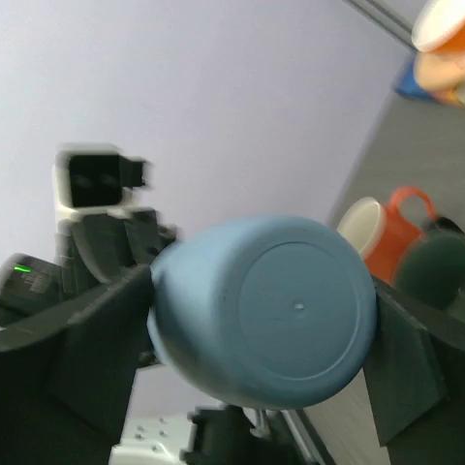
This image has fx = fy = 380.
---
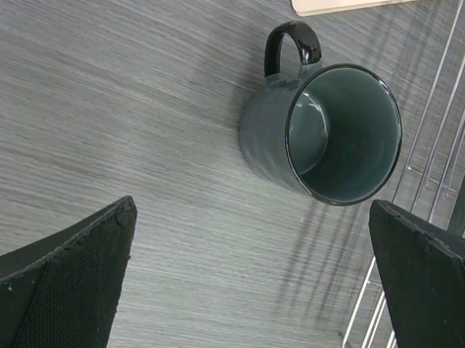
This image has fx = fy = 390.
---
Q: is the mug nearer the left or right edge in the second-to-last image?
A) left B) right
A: B
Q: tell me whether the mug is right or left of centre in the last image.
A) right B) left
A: A
